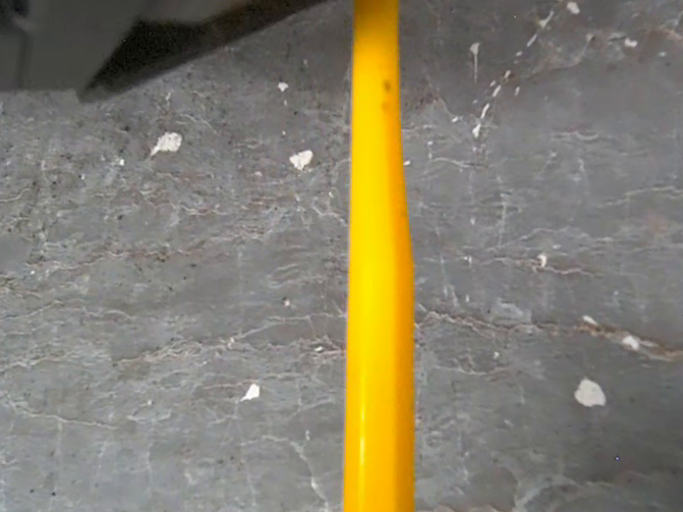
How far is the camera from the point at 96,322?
235mm

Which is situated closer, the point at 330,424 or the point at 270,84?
the point at 330,424

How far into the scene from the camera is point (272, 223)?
22.4 cm

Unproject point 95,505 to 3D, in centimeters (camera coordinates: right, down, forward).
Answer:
(-7.5, 7.2, 21.6)

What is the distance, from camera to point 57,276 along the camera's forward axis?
9.65 inches

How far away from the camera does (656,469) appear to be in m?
0.168

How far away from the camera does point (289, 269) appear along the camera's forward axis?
0.217m

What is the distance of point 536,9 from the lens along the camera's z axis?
8.45 inches

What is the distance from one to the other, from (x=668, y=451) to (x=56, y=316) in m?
0.195

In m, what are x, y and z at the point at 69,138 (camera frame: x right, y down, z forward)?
(-0.099, -0.040, 0.261)

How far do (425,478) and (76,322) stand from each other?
128 mm

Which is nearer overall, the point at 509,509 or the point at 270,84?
the point at 509,509

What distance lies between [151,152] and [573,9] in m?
0.149

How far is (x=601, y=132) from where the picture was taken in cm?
19.7

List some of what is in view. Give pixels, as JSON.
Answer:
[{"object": "yellow toothbrush", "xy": [377, 309]}]

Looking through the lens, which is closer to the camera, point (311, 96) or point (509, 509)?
point (509, 509)

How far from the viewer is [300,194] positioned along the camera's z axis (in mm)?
223
